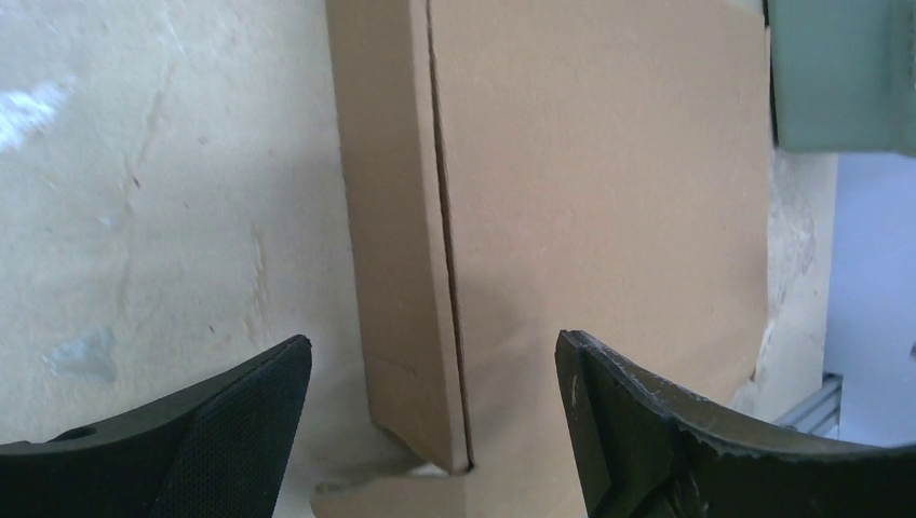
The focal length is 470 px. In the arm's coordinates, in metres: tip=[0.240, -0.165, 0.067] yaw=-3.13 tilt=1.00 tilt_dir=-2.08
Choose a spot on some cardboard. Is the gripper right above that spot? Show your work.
Cardboard: at (557, 155)
Spot straight below the gripper: (440, 339)
Error right in the image ≈ 0.048 m
Error up in the image ≈ 0.063 m
Image right, in the arm's axes = (cos(yaw), sin(yaw)) = (cos(-3.13), sin(-3.13)) = (-1.000, -0.012)
Image up, in the arm's axes = (-sin(yaw), cos(yaw)) = (0.012, -1.000)
Move = error right * image right + error up * image up = 0.048 * (-1.000, -0.012) + 0.063 * (0.012, -1.000) = (-0.047, -0.064) m
New position = tip + move = (0.240, -0.165) + (-0.047, -0.064) = (0.193, -0.229) m
Distance to move = sqrt((-0.047)^2 + (-0.064)^2) = 0.079 m
Lined up (within 0.02 m)? 0.079 >= 0.02, so no
